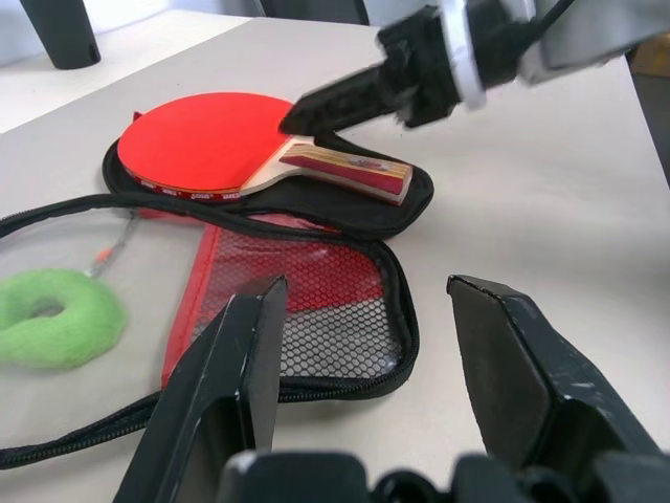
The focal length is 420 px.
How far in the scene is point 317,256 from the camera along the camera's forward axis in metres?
0.258

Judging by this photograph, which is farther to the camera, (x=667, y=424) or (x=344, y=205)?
(x=344, y=205)

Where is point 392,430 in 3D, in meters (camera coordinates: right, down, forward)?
(0.025, 0.076, 0.178)

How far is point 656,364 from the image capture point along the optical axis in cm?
20.0

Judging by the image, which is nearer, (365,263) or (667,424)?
(667,424)

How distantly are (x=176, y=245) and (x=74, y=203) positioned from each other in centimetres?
8.2

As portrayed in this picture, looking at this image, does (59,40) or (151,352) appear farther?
(59,40)

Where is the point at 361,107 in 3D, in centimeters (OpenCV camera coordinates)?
(1.5, -8.4, 23.6)

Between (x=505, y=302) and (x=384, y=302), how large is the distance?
0.155 meters

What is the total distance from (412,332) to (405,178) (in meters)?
0.126

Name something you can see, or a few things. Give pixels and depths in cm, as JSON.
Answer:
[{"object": "open case", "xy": [345, 204], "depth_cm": 28.9}]

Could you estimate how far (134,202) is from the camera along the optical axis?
0.290 metres

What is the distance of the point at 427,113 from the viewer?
23.0cm

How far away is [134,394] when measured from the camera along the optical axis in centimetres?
19.5

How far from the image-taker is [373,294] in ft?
0.773

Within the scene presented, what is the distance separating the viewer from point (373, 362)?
0.201 meters

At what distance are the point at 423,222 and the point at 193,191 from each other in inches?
6.49

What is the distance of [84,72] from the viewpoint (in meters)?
0.580
